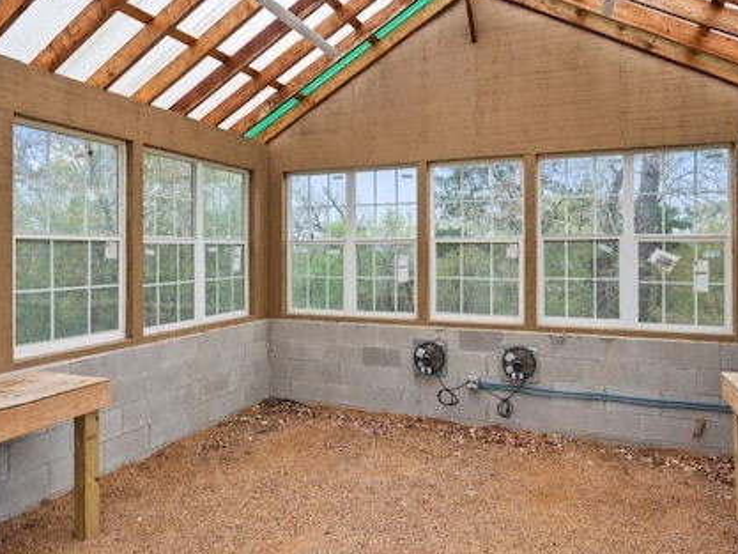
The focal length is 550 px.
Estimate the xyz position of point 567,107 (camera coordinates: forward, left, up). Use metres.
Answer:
(4.49, -1.66, 1.42)

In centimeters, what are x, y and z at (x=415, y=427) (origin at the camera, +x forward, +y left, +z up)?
(491, -41, -132)

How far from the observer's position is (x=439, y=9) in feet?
16.0

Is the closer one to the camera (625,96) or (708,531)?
(708,531)

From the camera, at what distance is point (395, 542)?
3.01 metres

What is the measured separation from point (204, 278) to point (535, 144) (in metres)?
3.17

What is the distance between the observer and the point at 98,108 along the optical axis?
12.7ft

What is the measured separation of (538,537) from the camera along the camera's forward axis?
3.05 metres

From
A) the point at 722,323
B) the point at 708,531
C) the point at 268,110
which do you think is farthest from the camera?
the point at 268,110

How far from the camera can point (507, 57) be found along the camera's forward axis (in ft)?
15.3

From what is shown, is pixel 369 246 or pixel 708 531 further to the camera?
pixel 369 246

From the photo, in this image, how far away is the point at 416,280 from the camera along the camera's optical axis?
202 inches

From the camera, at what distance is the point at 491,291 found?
16.1 feet

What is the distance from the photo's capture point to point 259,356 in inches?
222

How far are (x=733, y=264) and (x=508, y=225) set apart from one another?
1735 mm

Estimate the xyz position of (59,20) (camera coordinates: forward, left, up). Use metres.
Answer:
(3.28, 1.86, 1.55)

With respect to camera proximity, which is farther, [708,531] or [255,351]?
[255,351]

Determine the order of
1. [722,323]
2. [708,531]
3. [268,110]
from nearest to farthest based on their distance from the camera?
1. [708,531]
2. [722,323]
3. [268,110]

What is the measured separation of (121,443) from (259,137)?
10.2 feet

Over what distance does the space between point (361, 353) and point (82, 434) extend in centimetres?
275

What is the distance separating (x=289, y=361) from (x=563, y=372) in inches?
106

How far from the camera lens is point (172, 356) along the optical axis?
458 cm

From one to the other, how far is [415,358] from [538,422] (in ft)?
3.91
